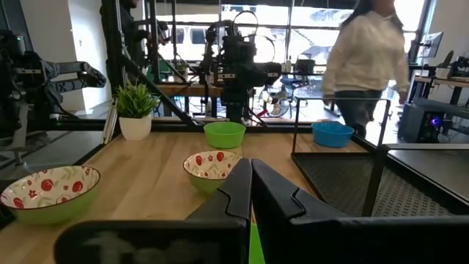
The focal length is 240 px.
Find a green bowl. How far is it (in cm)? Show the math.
Position in the image: (231, 134)
Opposite edges: (205, 135), (243, 135)
Apparent size = 243 - 205 = 38 px
Physical size ≈ 10.4 cm
Distance from the camera = focal length × physical size / apparent size = 240 × 10.4 / 38 = 65.7 cm
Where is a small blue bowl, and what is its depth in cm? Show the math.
Position in the image: (333, 133)
Opposite edges: (314, 135), (351, 135)
Apparent size = 351 - 314 = 37 px
Physical size ≈ 10.1 cm
Distance from the camera = focal length × physical size / apparent size = 240 × 10.1 / 37 = 65.5 cm
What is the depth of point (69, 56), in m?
3.34
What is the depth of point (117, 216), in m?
0.36
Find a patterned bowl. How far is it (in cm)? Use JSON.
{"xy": [47, 197], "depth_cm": 39.0}
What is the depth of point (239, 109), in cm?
76.9
